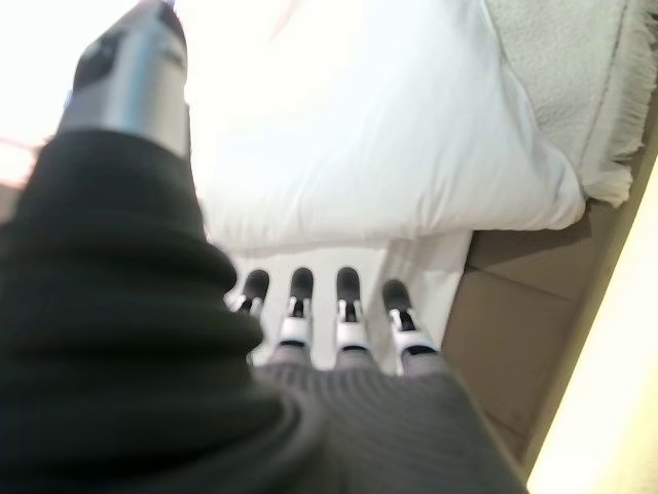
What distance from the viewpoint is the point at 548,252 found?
1.477ft

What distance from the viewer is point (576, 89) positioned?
15.57 inches

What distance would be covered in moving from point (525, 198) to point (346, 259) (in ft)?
0.965

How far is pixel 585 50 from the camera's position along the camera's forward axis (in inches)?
15.44

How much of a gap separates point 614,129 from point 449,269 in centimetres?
28.8

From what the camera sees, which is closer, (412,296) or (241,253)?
(412,296)

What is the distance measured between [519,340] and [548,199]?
22.1 centimetres

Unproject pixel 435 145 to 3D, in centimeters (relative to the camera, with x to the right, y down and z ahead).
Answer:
(18.3, -14.4, 41.3)

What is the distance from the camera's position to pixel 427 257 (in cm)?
53.4

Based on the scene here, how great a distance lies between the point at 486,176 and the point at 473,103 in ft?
0.323

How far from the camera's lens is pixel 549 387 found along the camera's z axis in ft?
1.444

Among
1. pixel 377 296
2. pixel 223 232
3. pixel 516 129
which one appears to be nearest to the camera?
pixel 516 129

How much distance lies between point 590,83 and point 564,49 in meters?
0.058

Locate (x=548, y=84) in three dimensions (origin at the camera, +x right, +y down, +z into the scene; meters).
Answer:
(0.334, -0.225, 0.403)

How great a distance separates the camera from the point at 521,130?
374 mm

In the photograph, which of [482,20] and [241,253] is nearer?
[482,20]

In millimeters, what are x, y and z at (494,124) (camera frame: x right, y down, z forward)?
(244, -161, 382)

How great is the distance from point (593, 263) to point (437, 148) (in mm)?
272

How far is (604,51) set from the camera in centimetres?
38.6

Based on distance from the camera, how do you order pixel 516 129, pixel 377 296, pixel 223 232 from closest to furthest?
pixel 516 129
pixel 377 296
pixel 223 232

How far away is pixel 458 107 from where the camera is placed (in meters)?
0.401

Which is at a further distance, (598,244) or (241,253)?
(241,253)

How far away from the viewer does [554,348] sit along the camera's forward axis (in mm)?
434
